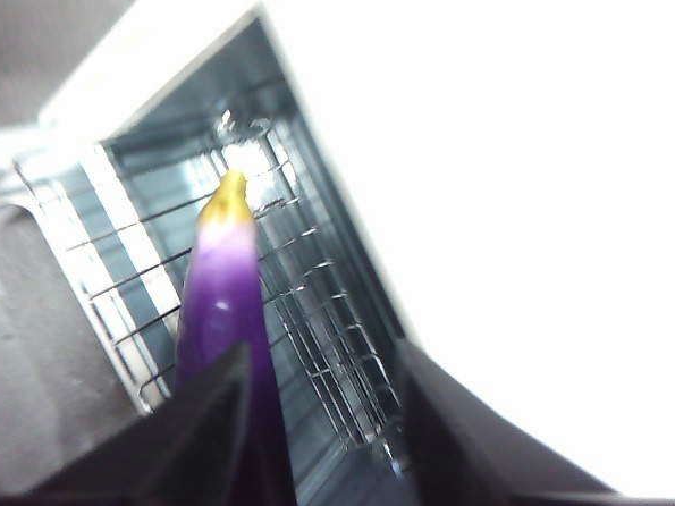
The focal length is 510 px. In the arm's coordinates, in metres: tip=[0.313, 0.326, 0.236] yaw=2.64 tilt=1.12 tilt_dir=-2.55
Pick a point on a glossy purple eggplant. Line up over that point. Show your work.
Glossy purple eggplant: pixel (222, 309)
Where the gripper would land: (23, 454)
Error right in the picture ≈ 0.029 m
Error up in the picture ≈ 0.050 m
Picture right, in the arm's axes = (cos(yaw), sin(yaw)) = (cos(2.64), sin(2.64)) = (-0.877, 0.481)
Picture up, in the arm's axes = (-sin(yaw), cos(yaw)) = (-0.481, -0.877)
Move = error right · picture right + error up · picture up = 0.029 · (-0.877, 0.481) + 0.050 · (-0.481, -0.877) = (-0.049, -0.030) m
New position = tip + move = (0.313, 0.326) + (-0.049, -0.030) = (0.264, 0.296) m
Length of the move = √((-0.049)² + (-0.030)²) = 0.057 m
Lined up before moving (within 0.02 m)? 0.057 ≥ 0.02, so no
